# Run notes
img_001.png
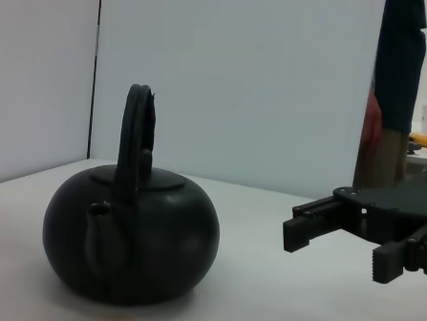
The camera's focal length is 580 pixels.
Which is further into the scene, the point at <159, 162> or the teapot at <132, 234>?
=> point at <159, 162>
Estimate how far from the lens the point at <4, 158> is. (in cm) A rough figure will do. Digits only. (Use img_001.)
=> 72
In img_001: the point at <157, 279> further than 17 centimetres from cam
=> Yes.
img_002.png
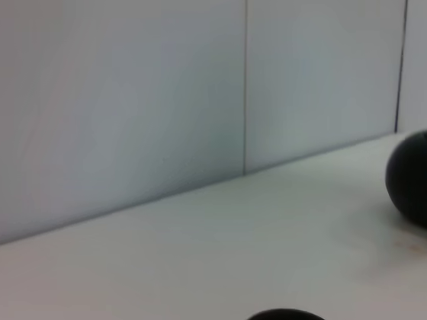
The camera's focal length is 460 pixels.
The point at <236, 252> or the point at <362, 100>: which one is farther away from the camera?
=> point at <362, 100>
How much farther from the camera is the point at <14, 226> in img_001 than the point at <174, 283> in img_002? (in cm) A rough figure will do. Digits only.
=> 21
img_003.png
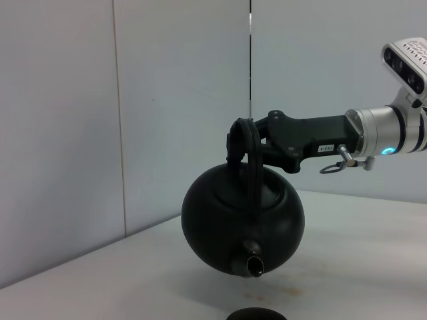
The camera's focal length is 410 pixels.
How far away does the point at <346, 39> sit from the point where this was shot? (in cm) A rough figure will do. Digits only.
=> 82
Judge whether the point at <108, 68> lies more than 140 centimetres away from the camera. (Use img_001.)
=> No.
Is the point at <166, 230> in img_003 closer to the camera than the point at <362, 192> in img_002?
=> No.
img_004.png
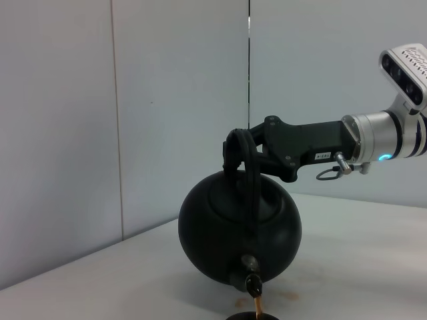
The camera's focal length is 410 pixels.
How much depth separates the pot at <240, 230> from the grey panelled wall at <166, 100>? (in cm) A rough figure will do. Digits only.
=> 34
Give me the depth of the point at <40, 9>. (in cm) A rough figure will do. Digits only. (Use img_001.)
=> 73
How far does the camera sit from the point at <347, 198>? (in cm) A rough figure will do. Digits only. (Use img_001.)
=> 38
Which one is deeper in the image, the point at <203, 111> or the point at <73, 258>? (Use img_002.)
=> point at <203, 111>
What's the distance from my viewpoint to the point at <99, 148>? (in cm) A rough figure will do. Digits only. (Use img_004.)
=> 59
